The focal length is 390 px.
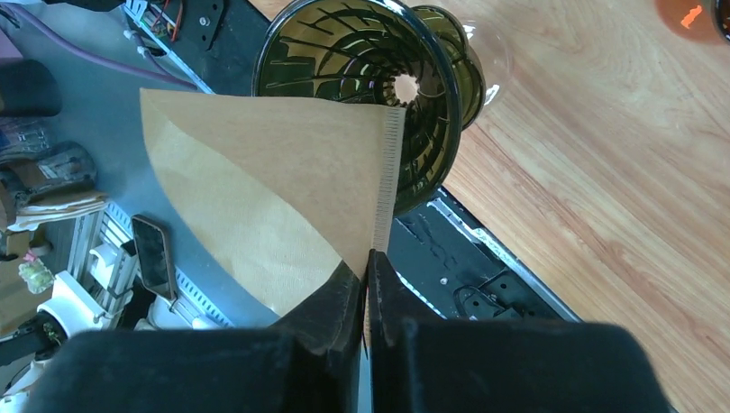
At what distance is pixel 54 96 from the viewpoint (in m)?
0.63

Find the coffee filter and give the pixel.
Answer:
(276, 191)

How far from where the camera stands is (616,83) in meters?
0.30

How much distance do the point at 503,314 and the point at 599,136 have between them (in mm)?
205

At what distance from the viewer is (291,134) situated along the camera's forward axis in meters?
0.13

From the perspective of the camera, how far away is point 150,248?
0.66m

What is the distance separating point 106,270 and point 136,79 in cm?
42.4

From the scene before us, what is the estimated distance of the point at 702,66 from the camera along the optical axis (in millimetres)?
270

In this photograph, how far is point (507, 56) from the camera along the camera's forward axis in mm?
323

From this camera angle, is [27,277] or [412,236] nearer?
[412,236]

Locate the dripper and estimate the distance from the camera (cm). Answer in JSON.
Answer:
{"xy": [348, 56], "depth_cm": 19.6}

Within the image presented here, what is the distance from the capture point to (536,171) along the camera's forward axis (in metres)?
0.35

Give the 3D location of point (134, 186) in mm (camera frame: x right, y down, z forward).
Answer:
(-385, -34, 643)

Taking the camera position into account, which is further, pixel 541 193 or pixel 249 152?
pixel 541 193

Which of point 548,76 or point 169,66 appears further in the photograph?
point 169,66

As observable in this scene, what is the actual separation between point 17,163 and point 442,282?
0.68 metres

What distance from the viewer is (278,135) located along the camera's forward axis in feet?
0.44

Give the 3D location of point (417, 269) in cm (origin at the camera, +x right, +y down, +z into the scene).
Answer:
(6.0, 7.2, 44.5)

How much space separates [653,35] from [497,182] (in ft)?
0.52
